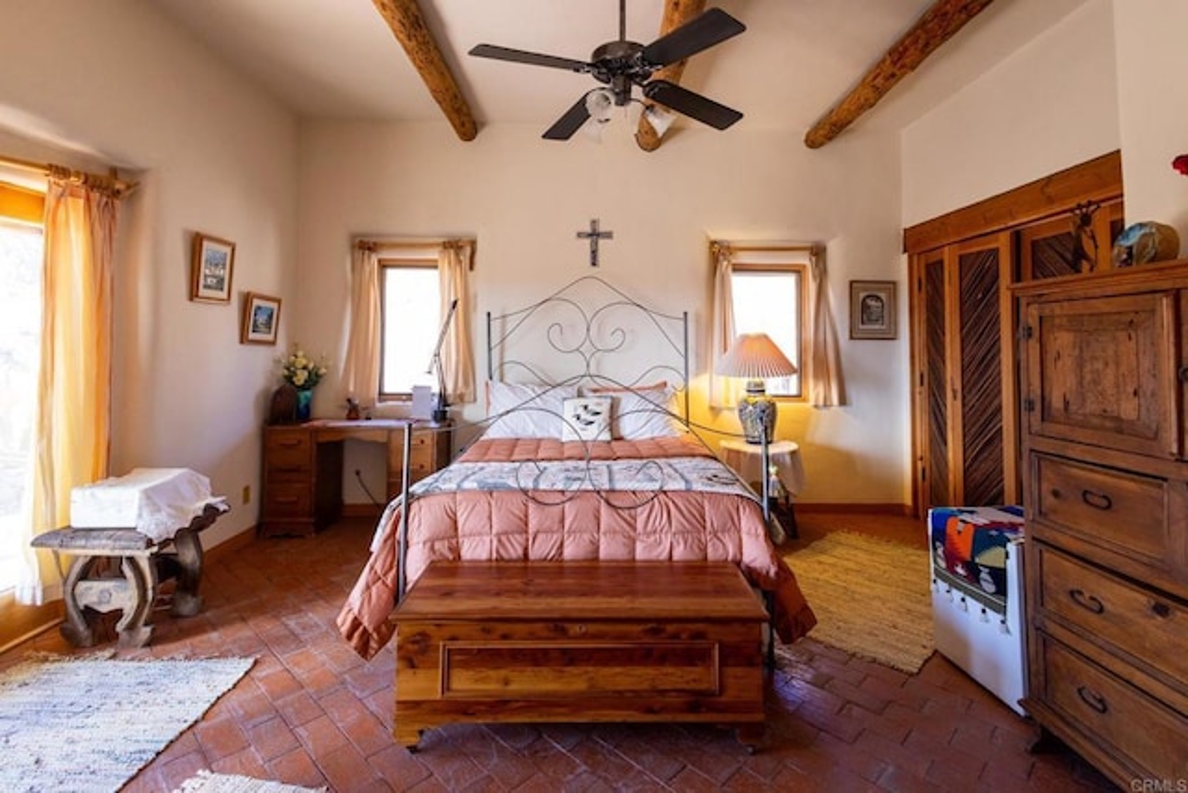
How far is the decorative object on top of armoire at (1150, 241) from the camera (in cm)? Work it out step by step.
Edge pixels: (1112, 250), (1180, 239)
True size ≈ 20.5 cm
Apparent size = √((1180 − 1112)² + (250 − 239)²) = 69 px
Focal length ≈ 500 px
Distance from the camera = focal length × true size / apparent size = 500 × 20.5 / 69 = 148.6 cm
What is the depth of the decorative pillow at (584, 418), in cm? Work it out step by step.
Edge pixels: (561, 418), (612, 418)
True size ≈ 34.1 cm
Apparent size = 612 − 561 = 51 px
Distance from the camera = focal length × true size / apparent size = 500 × 34.1 / 51 = 334.3 cm
